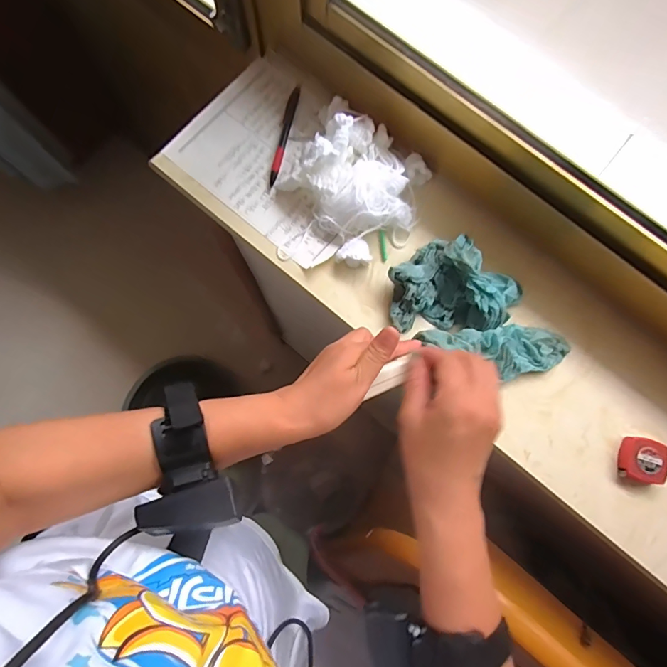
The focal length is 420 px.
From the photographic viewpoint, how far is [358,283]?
0.508 meters

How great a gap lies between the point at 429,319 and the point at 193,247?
151.4 centimetres

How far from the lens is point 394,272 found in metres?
0.468

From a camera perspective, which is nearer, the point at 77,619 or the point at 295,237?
the point at 77,619

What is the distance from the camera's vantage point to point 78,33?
4.253 feet

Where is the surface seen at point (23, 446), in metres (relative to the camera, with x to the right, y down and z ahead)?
(-0.201, 0.074, 0.271)

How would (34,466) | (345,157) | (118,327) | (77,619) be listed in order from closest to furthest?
(77,619)
(34,466)
(345,157)
(118,327)

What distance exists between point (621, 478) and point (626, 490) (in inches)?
0.56

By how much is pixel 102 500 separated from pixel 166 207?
160.3 centimetres

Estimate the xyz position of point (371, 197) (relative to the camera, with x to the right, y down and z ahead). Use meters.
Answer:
(0.043, -0.153, 0.482)

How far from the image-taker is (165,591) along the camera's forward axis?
0.920 ft

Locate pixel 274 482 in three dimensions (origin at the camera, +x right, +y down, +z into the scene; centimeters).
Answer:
(-18.6, 47.1, 129.5)

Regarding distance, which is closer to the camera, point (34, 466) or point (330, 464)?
point (34, 466)

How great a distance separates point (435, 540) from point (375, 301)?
28.1cm

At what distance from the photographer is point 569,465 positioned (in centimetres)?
46.1

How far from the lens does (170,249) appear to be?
1800mm

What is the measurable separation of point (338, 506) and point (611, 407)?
3.160ft

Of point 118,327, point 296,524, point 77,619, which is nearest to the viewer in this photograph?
point 77,619

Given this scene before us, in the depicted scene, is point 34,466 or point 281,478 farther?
point 281,478

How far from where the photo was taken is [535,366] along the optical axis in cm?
47.5

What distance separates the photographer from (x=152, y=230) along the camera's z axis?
1745mm

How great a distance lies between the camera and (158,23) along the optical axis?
1356 millimetres

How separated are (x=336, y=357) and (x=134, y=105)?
4.942 ft
